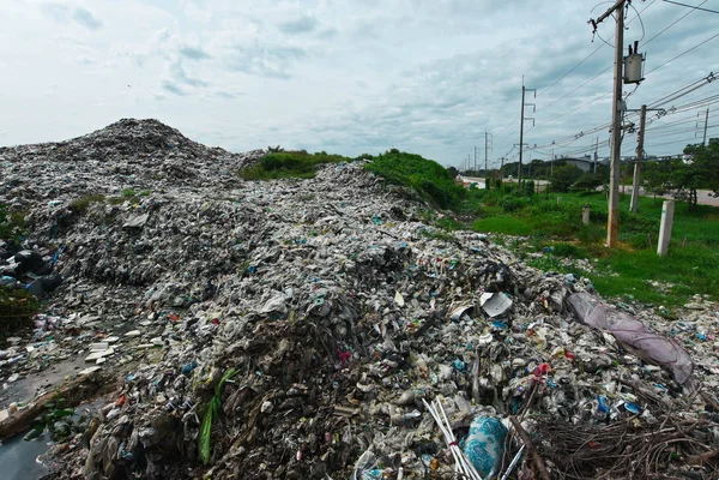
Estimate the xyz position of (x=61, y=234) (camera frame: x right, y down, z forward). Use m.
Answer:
(-7.18, -0.13, 9.30)

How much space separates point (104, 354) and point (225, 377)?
9.13 ft

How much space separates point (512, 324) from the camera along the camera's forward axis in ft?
14.9

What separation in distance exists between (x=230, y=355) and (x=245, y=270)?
2.71 meters

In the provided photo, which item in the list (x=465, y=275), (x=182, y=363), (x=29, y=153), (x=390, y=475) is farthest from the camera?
(x=29, y=153)

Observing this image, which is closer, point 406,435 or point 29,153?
point 406,435

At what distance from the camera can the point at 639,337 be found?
165 inches

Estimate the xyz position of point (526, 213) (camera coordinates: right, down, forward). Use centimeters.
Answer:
(699, -113, 1612)

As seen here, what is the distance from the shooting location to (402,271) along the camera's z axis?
5.74m

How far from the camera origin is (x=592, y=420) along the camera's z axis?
331 centimetres

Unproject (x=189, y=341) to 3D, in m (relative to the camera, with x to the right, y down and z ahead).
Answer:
(-2.06, 1.23, 4.68)

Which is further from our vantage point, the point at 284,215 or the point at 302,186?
the point at 302,186

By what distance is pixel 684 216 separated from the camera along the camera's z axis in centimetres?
1630

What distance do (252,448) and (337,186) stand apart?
12.6m

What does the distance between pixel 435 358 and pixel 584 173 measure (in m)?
35.7

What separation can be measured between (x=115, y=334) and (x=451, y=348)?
5.11m

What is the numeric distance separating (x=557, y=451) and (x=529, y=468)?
28 cm

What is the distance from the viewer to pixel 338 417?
11.4ft

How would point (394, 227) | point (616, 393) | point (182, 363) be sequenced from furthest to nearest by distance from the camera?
point (394, 227) > point (182, 363) > point (616, 393)

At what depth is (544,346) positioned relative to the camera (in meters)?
4.14

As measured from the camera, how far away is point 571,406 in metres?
3.42

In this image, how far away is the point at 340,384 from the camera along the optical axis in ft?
12.5
